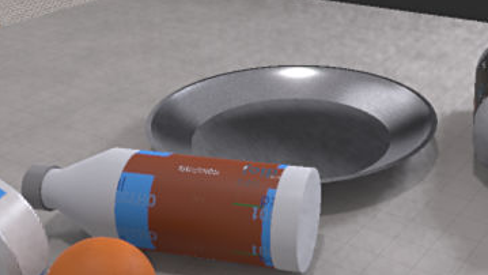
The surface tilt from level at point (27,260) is 89 degrees.
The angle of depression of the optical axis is 25 degrees.
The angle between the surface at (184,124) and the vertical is 60 degrees.
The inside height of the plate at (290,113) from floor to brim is 20 millimeters.
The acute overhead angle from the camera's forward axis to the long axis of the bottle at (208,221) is 70 degrees.
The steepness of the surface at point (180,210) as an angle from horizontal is 63 degrees.
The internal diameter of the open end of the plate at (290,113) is 222 millimeters.
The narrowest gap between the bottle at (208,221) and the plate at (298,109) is 12 millimeters.
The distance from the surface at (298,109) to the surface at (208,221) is 243 millimeters.
